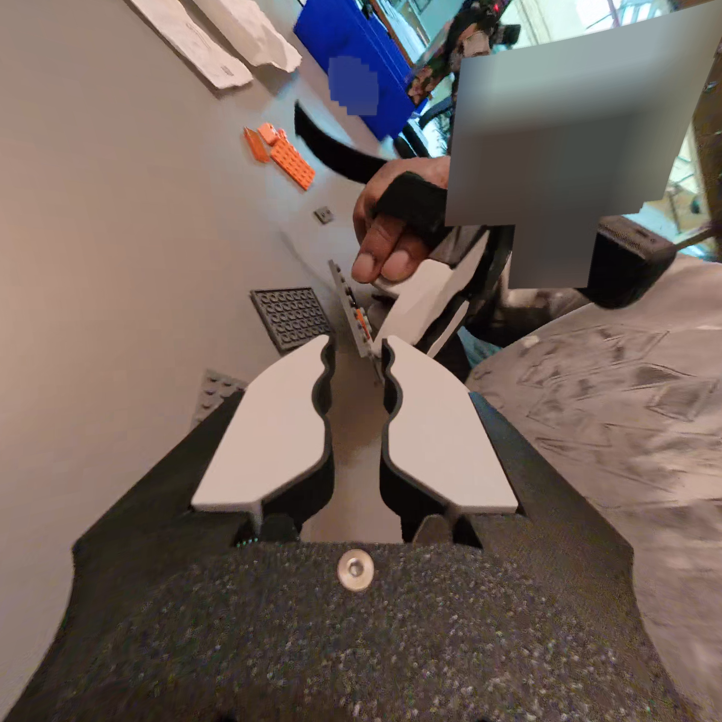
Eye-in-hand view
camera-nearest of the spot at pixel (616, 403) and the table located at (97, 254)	table located at (97, 254)
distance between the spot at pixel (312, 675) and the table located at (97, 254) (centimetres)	19.7
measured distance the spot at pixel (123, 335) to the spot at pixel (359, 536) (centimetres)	18.1
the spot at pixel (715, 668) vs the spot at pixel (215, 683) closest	spot at pixel (215, 683)
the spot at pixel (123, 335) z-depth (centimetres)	14.8
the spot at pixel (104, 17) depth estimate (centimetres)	22.5
